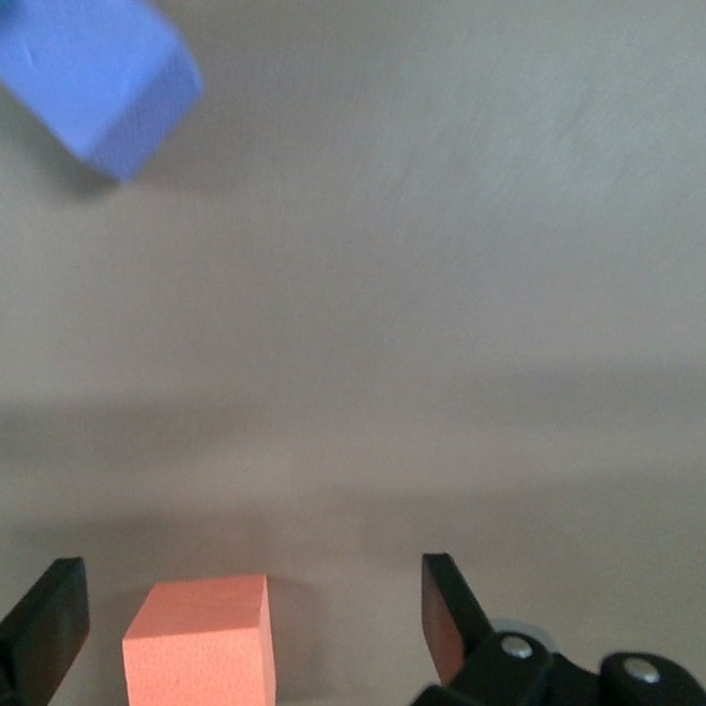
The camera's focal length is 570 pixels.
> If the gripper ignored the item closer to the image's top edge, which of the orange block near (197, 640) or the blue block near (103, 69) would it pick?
the orange block
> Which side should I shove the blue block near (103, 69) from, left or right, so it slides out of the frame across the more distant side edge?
left
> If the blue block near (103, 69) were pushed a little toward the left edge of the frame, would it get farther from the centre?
yes
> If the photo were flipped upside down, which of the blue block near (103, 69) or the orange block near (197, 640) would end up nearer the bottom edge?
the blue block
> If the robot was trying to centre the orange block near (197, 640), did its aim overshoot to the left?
no
